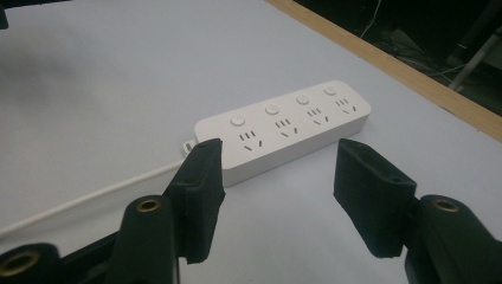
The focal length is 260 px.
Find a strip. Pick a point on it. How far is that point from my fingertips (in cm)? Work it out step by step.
Where the fingertips would meet: pixel (270, 156), depth ≈ 11.2 cm
Strip: pixel (284, 133), depth ≈ 26.3 cm
Ahead = object depth - fingertip depth = 26.3 - 11.2 = 15.1 cm
Right of the fingertips ≈ 2.6 cm
Down from the fingertips ≈ -1.5 cm
Distance = √(ahead² + right² + down²) = √(15.1² + 2.6² + (-1.5)²) = 15.4 cm
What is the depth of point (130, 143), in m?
0.275
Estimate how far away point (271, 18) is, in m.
0.503
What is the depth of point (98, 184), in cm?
24.1
